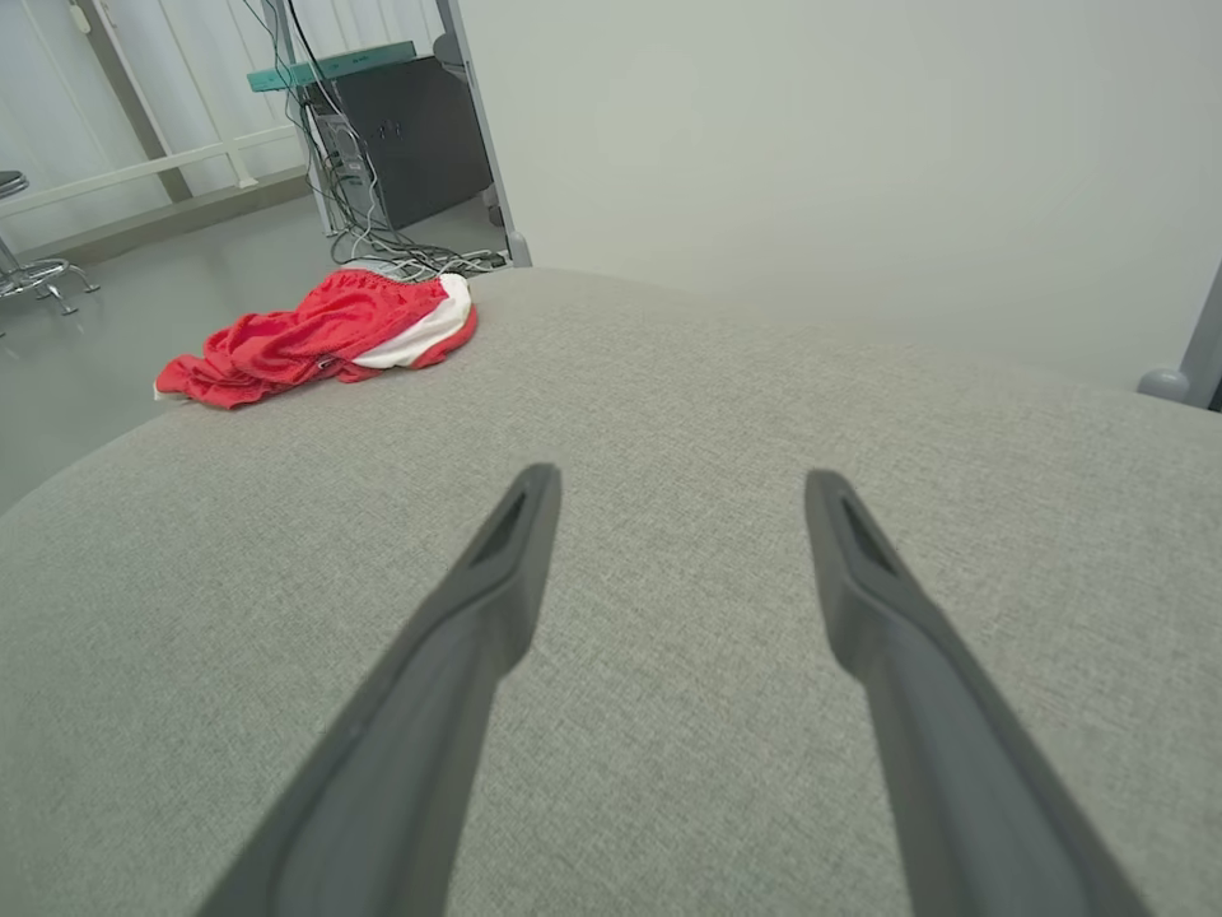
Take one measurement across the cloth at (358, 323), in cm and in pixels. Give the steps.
Actual size ≈ 23.5 cm
Edges: (170, 363), (470, 300)
Size in pixels = sqrt((470 - 170)^2 + (363 - 300)^2) = 307 px
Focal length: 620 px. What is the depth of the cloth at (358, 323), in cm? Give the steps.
Distance = focal length * actual size / size in pixels = 620 * 23.5 / 307 = 47.5 cm
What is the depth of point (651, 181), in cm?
84.0
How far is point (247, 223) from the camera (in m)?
2.643
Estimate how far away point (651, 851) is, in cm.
17.4
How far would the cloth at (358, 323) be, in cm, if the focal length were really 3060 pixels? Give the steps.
Distance = focal length * actual size / size in pixels = 3060 * 23.5 / 307 = 234.2 cm
